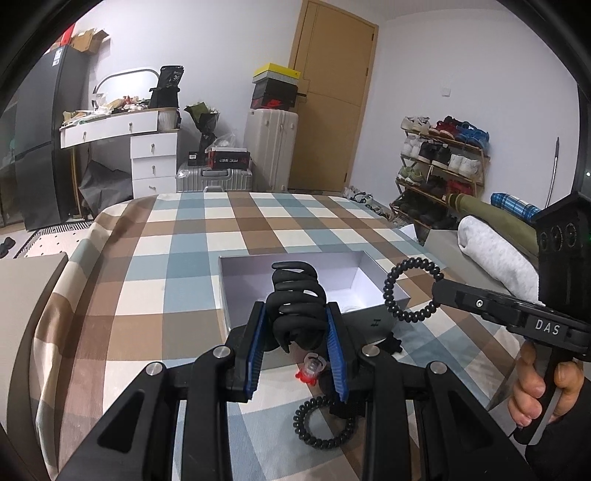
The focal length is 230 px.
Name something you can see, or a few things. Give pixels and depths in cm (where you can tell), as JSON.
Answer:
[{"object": "black coil tie", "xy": [321, 422]}, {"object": "grey box", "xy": [384, 322], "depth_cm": 21.6}, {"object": "checked cloth", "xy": [148, 281], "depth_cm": 25.0}]

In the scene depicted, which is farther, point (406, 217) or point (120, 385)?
point (406, 217)

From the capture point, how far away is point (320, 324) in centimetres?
9.7

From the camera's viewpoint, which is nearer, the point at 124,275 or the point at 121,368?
the point at 121,368

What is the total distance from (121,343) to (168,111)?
150.5 centimetres

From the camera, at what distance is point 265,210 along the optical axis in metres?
0.52

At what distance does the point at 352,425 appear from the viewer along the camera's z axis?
5.58 inches

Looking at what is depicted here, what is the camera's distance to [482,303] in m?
0.11

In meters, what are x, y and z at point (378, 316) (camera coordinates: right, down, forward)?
(0.080, 0.061, 0.203)

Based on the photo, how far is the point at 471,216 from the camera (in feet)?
1.19

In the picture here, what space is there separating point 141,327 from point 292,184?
2.12 m

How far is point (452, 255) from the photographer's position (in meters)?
0.42

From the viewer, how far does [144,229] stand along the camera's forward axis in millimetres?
358

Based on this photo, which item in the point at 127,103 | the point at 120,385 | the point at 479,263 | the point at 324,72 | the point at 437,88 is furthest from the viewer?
the point at 324,72

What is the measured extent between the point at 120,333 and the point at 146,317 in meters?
0.04

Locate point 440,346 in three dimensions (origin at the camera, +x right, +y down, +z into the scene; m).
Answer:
(0.188, 0.121, 0.234)

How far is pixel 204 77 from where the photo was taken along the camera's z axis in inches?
51.51

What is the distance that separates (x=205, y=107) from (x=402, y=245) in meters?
1.56
